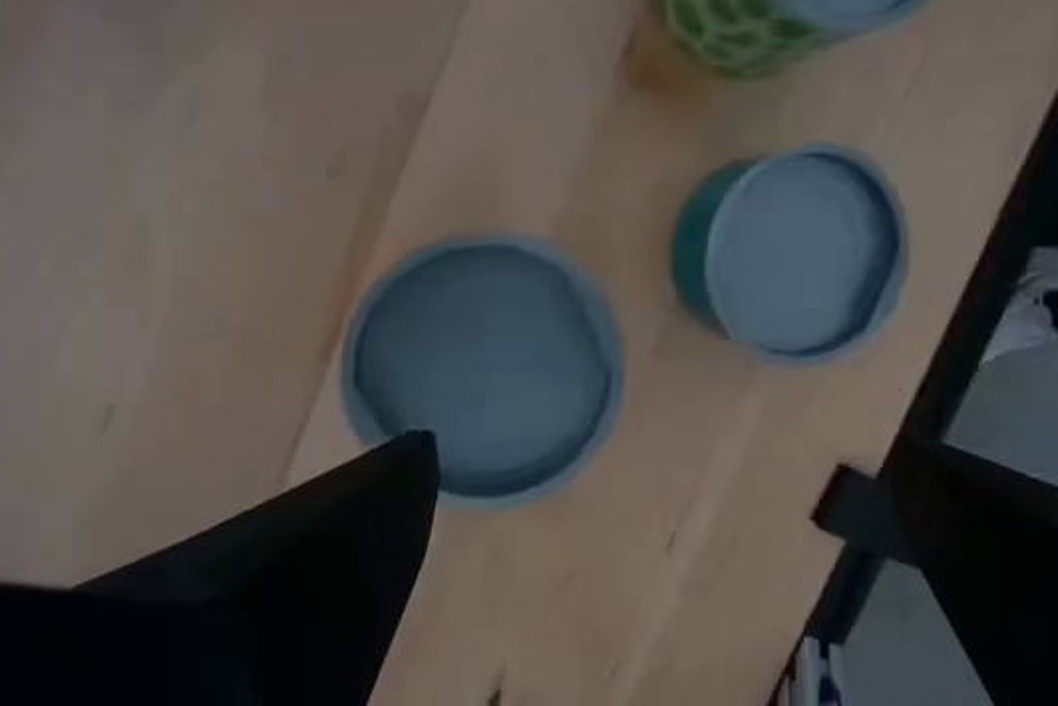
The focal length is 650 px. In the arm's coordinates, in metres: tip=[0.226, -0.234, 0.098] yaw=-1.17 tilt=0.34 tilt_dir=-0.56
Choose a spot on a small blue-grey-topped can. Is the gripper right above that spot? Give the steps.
Small blue-grey-topped can: at (792, 241)
Spot straight below the gripper: (601, 400)
Offset right in the image ~ 0.067 m
Offset up in the image ~ 0.039 m
Image right, in the arm's axes = (cos(yaw), sin(yaw)) = (cos(-1.17), sin(-1.17)) = (0.390, -0.921)
Image up, in the arm's axes = (-sin(yaw), cos(yaw)) = (0.921, 0.390)
Move = offset right * image right + offset up * image up = 0.067 * (0.390, -0.921) + 0.039 * (0.921, 0.390) = (0.062, -0.046) m
New position = tip + move = (0.226, -0.234) + (0.062, -0.046) = (0.288, -0.280) m
Length of the move = sqrt(0.062**2 + (-0.046)**2) = 0.077 m
Lined up (within 0.02 m)? 0.077 >= 0.02, so no
